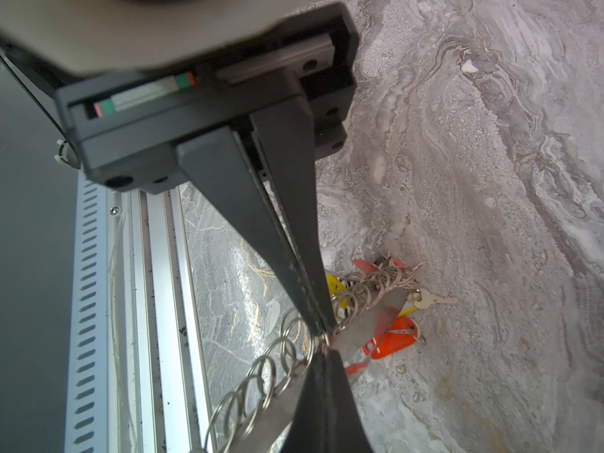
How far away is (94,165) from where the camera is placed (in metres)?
0.080

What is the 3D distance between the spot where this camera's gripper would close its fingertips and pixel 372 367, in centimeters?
14.2

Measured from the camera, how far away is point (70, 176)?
1.203ft

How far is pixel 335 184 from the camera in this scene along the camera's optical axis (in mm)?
280

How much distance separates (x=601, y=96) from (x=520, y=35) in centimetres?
12.0

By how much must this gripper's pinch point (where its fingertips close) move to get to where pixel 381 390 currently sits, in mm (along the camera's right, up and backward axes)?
(58, -77, -110)

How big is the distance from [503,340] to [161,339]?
306mm

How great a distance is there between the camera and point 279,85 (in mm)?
83

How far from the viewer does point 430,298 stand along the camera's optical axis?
0.716ft

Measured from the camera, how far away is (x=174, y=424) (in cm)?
23.4

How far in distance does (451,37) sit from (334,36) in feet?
1.120

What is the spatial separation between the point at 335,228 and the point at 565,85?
30.7 centimetres

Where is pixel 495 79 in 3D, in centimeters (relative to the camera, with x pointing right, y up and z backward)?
(23.5, 16.6, -28.3)

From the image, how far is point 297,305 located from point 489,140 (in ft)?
0.939

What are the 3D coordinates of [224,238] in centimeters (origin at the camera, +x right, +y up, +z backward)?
(-8.2, -1.2, -28.6)

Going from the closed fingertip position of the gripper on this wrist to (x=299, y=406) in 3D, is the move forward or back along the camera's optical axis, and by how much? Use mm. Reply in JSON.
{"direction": "back", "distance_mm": 25}

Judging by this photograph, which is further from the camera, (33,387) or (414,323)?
(33,387)

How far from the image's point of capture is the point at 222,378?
0.778 ft

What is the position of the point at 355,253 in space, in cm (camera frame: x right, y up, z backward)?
(5.4, -2.5, -24.9)

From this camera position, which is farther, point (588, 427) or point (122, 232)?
point (122, 232)

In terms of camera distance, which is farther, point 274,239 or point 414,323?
point 414,323

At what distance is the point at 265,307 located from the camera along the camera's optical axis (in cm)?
25.0

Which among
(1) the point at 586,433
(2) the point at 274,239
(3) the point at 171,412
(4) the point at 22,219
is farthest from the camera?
(4) the point at 22,219

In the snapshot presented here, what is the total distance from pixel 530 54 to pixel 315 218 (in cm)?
39.2

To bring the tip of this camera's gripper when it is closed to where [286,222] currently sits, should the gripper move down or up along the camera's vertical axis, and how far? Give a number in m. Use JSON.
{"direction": "up", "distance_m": 0.050}

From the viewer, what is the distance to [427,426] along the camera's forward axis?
190 mm

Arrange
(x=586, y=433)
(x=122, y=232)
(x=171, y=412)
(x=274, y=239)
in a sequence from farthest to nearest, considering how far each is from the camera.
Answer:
(x=122, y=232) → (x=171, y=412) → (x=586, y=433) → (x=274, y=239)
